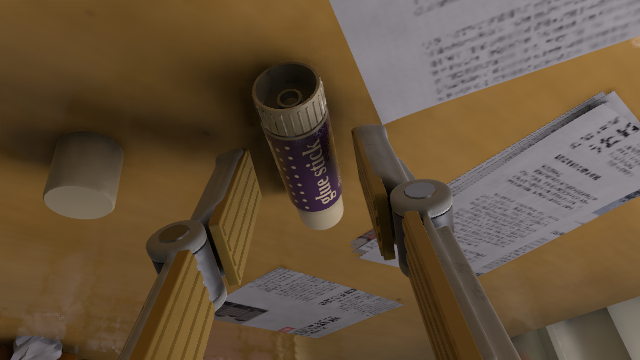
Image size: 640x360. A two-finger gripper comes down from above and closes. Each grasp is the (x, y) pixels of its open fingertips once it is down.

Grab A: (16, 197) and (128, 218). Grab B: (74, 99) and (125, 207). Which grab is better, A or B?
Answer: B

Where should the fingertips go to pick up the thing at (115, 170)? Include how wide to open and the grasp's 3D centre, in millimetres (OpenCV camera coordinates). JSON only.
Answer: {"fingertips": [[21, 148], [148, 173]], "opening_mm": 47, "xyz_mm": [-95, -7, 186]}

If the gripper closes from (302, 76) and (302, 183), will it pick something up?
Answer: No

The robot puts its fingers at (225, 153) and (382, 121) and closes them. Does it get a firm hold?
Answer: Yes

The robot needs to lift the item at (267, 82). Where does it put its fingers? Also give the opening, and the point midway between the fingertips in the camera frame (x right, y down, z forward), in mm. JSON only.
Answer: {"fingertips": [[252, 157], [360, 137]], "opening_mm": 47, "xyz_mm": [-6, -14, 194]}

